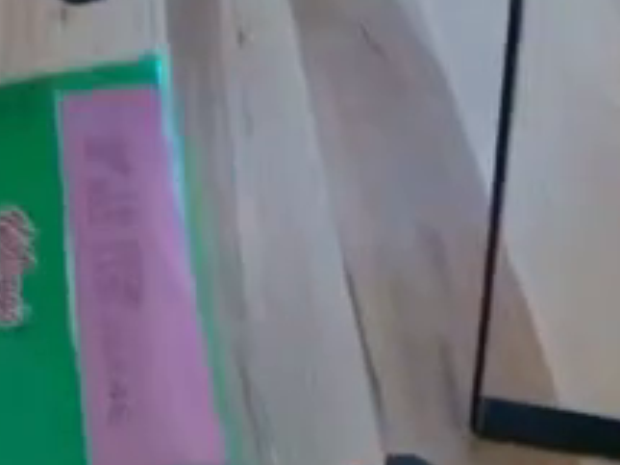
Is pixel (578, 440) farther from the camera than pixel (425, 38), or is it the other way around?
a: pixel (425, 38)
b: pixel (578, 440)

a: pixel (425, 38)

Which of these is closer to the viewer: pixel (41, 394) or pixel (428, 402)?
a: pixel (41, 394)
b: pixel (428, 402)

a: pixel (41, 394)

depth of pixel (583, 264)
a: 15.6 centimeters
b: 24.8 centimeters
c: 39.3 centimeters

b: 24.8 centimeters

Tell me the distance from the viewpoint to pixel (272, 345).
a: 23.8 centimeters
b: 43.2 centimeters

a: 23.8 centimeters

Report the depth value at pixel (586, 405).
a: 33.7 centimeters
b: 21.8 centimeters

b: 21.8 centimeters

